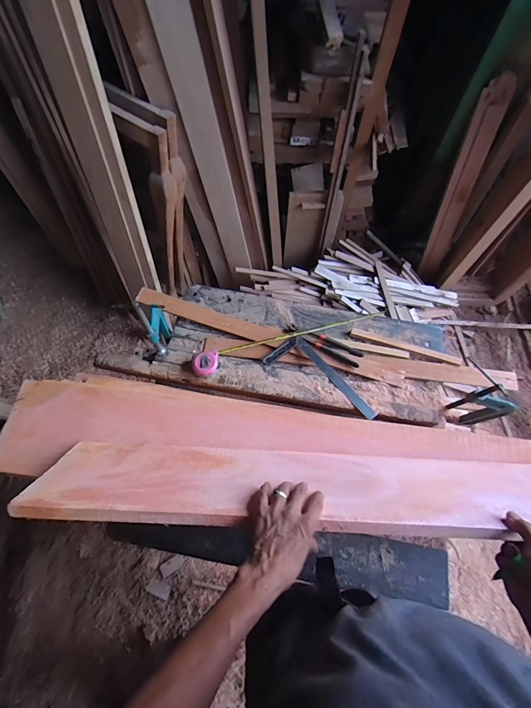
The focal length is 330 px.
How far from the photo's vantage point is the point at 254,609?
0.40 m

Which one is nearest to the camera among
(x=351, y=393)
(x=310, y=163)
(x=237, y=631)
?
(x=237, y=631)

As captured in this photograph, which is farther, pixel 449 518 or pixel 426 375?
pixel 426 375

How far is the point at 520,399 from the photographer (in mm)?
1758

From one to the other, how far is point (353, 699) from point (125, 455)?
53.1 centimetres

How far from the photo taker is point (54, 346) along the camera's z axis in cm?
162.8

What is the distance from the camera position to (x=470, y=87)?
115.1 centimetres

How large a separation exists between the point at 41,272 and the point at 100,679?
175.4 cm

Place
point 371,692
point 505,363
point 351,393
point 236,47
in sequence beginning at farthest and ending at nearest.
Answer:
point 505,363 > point 236,47 > point 351,393 > point 371,692

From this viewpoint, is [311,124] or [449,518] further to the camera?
[311,124]

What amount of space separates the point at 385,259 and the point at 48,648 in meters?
2.28

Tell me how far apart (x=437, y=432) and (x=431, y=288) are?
1232 millimetres

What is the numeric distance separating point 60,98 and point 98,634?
5.739 feet

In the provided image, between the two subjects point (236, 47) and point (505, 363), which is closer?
point (236, 47)

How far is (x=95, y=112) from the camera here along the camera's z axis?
0.91 m

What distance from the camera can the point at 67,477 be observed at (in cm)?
56.0

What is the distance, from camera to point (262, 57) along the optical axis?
89.4 centimetres

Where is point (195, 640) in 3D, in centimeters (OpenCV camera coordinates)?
(-7.9, 32.1, 36.6)

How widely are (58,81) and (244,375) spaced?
3.046 ft

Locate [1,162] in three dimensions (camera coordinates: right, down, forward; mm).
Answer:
(-991, -720, 1225)

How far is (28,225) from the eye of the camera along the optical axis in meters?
1.66

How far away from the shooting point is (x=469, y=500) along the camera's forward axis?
0.57 meters

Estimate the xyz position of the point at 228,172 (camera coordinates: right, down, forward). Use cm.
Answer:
(-13.7, -67.1, 120.6)
